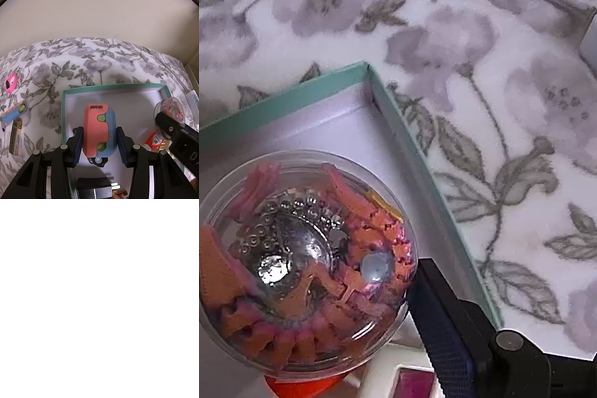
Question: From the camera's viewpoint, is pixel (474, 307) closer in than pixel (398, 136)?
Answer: yep

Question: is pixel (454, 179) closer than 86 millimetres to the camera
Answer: nope

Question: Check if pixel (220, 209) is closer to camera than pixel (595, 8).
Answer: yep

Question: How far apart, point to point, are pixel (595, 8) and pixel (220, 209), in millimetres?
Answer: 259 millimetres

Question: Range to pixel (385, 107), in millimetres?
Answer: 181 millimetres

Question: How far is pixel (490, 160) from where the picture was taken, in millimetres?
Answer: 191 millimetres

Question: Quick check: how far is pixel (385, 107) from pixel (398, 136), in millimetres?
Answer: 15 millimetres

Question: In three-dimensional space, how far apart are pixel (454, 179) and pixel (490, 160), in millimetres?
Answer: 22 millimetres

